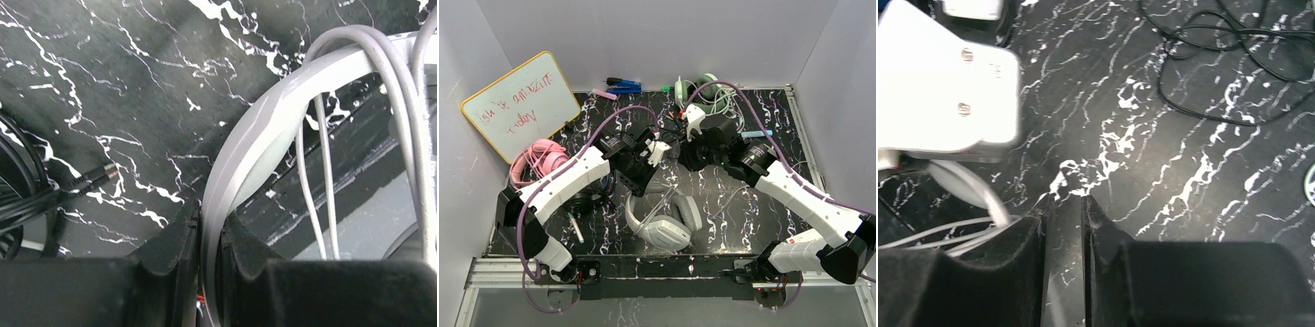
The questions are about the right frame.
Q1. Say which is more distant from the camera: the spot at (1281, 260) or the marbled table at pixel (1215, 164).
A. the spot at (1281, 260) B. the marbled table at pixel (1215, 164)
A1. B

Q2. Give me the range from the camera to the spot at (1109, 174).
A. 25.4 inches B. 14.9 inches
A2. B

Q3. How far away from the viewer does the spot at (961, 206) sit?
A. 7.7 inches B. 3.9 inches C. 15.2 inches
A3. C

Q4. How far does the spot at (1275, 216) lie from the point of view of this shot?
A. 29.5 inches B. 14.4 inches C. 42.2 inches D. 20.6 inches
A4. B

Q5. What's the camera's distance to the spot at (1136, 223)?
A. 14.7 inches B. 61.3 inches C. 30.1 inches D. 7.2 inches
A5. A

